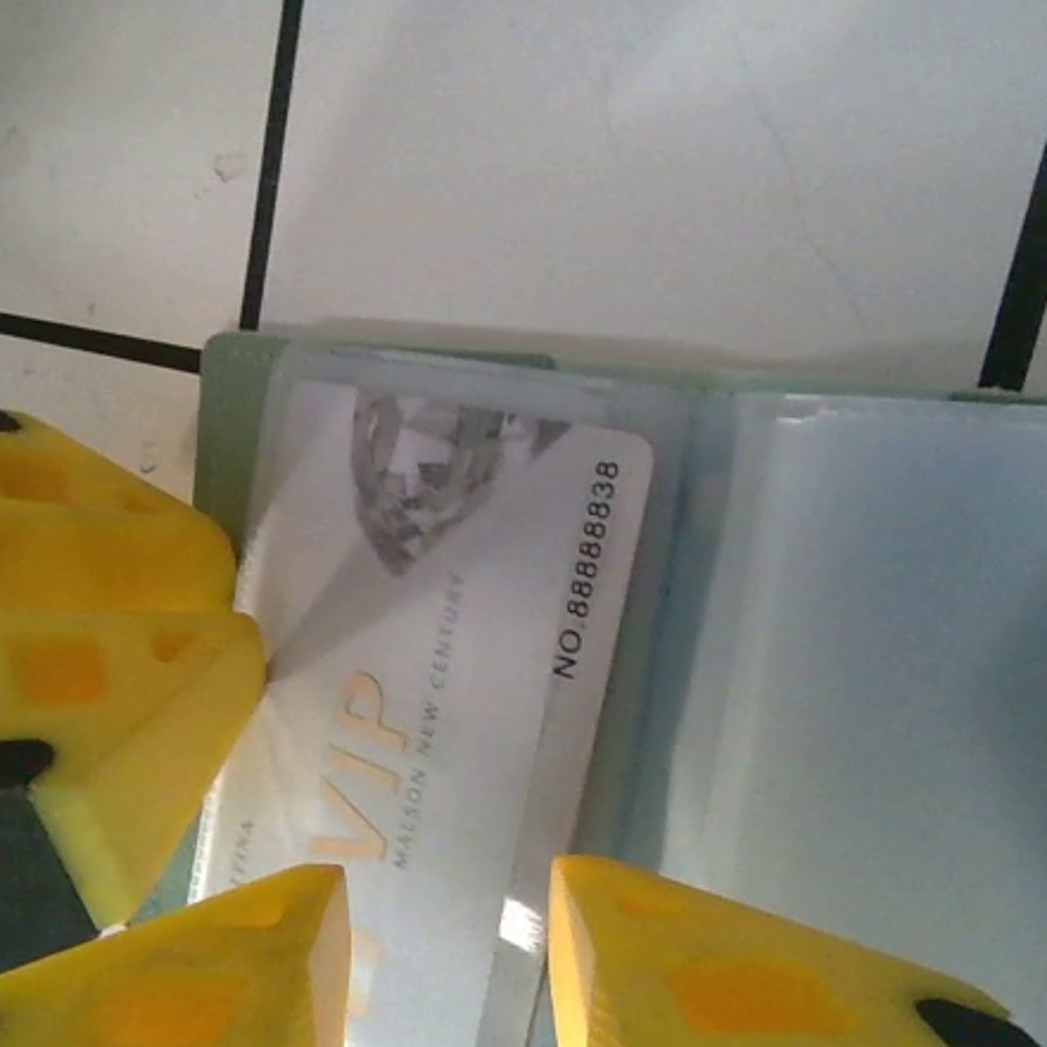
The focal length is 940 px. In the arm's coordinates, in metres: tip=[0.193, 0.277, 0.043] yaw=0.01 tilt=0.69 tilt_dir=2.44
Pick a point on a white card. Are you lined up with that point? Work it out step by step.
White card: pixel (449, 625)
Spot straight below the gripper: (539, 847)
Error right in the picture: about -0.011 m
Error up in the picture: about 0.026 m
Picture right, in the arm's axes = (cos(yaw), sin(yaw)) = (cos(0.01), sin(0.01)) = (1.000, 0.010)
Picture up, in the arm's axes = (-sin(yaw), cos(yaw)) = (-0.010, 1.000)
Move = error right * picture right + error up * picture up = -0.011 * (1.000, 0.010) + 0.026 * (-0.010, 1.000) = (-0.011, 0.026) m
New position = tip + move = (0.193, 0.277) + (-0.011, 0.026) = (0.182, 0.303) m
Distance to move = sqrt((-0.011)^2 + 0.026^2) = 0.028 m
Lined up (within 0.02 m)? 0.028 >= 0.02, so no
